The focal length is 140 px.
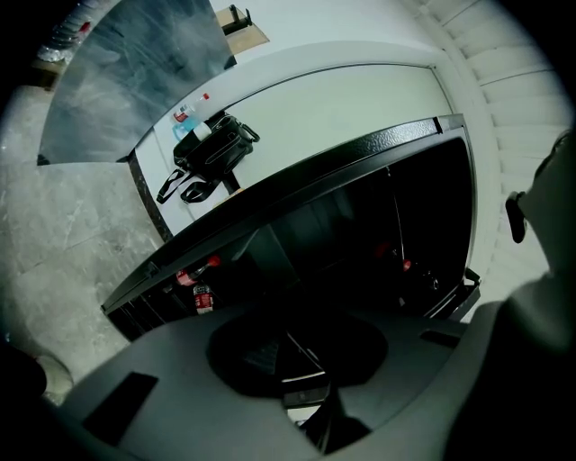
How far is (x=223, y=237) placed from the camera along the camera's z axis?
0.116 meters

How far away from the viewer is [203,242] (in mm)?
115

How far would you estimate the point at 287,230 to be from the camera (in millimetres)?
447

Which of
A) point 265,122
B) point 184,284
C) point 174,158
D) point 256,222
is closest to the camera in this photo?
point 256,222

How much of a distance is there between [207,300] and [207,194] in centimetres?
44.0

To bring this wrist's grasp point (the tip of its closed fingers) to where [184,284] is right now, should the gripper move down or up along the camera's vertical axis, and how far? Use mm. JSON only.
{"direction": "down", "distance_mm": 92}

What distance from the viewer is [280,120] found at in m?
0.626

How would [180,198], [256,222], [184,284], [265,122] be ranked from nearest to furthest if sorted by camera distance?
[256,222], [184,284], [180,198], [265,122]

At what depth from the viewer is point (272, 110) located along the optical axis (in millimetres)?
607

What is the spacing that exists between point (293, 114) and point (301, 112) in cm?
4.4

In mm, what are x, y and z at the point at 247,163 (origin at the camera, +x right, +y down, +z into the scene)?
(-232, -365, 684)

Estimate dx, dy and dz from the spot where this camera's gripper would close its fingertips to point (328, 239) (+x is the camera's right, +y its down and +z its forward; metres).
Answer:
(0.125, -0.022, 0.348)

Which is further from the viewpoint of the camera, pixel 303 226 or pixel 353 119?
pixel 353 119

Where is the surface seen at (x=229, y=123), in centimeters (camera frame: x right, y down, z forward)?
(-22.8, -39.5, 40.5)

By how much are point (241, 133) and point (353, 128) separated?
622mm

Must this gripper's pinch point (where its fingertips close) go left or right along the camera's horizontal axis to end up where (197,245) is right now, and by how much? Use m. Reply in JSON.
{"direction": "left", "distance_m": 0.097}

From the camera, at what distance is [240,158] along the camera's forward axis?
58.7 centimetres

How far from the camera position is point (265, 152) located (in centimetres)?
67.4

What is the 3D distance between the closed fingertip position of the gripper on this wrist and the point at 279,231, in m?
0.344

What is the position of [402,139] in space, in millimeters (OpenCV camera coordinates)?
(108, -87, 94)

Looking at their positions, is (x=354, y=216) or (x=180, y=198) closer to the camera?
(x=354, y=216)

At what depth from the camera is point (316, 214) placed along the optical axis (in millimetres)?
433

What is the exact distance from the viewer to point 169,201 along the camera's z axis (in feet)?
1.719

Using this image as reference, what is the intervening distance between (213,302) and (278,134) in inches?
33.59

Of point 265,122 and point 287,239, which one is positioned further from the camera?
point 265,122

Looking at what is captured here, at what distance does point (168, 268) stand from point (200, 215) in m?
0.535

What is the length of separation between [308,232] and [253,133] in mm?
456
